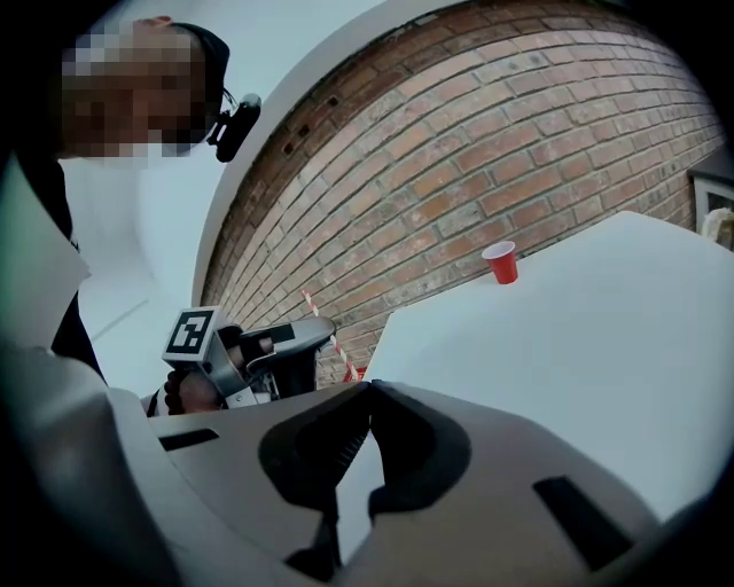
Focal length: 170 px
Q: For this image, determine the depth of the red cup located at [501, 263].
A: 328 mm.
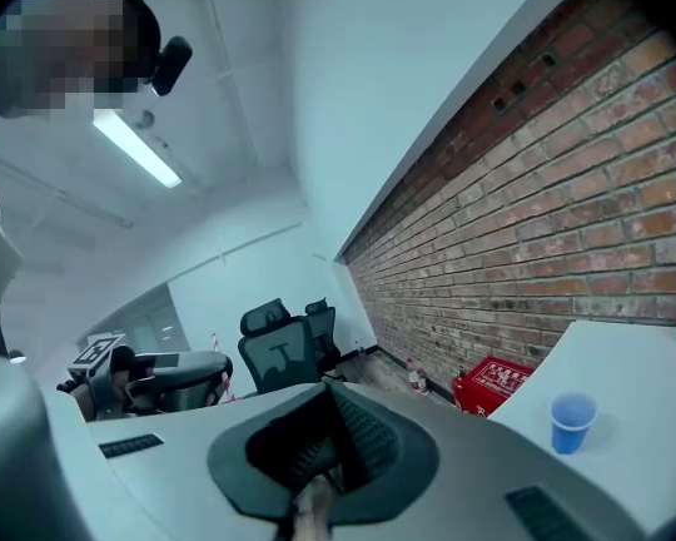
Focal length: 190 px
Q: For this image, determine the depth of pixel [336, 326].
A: 2826 mm.
